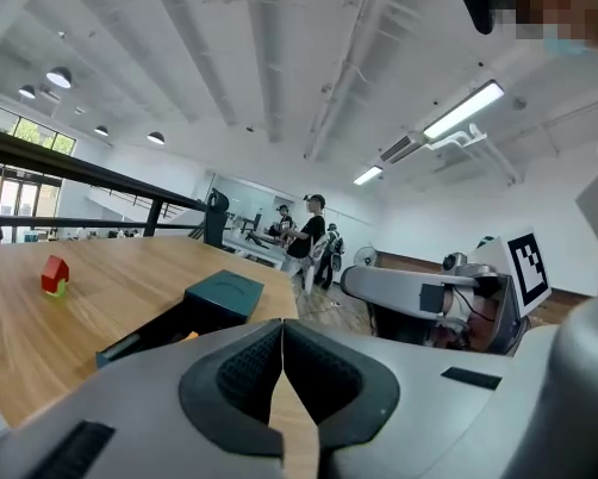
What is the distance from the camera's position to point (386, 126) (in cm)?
292.3

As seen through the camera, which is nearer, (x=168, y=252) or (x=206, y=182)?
(x=168, y=252)

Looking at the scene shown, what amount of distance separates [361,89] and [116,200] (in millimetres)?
7155

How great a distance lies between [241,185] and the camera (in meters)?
5.37

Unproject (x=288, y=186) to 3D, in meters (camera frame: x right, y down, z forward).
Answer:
(-0.292, -1.614, 5.324)

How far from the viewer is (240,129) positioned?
16.355 ft

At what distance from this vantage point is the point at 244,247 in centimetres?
190.2

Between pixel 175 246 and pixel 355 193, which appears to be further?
pixel 355 193

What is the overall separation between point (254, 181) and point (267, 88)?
276.6 centimetres

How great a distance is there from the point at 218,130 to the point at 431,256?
6.76 m

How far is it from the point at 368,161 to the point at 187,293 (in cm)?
499.2

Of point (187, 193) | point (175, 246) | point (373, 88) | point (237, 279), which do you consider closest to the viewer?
point (237, 279)

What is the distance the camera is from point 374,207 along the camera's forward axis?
5405mm

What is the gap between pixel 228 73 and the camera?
2733 mm

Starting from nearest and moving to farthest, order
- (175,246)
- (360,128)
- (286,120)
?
(175,246), (360,128), (286,120)

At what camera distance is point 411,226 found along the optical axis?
4.11 metres

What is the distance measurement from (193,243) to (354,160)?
15.487 feet

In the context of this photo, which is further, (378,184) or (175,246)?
(378,184)

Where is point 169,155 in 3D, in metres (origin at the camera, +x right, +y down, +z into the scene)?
(-4.224, -2.814, 4.733)

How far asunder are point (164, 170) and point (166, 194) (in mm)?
5515

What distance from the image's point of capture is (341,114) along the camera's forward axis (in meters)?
3.11

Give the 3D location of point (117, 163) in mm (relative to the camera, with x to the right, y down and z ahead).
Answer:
(-5832, -2488, 3876)

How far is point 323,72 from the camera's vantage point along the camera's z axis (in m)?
2.26
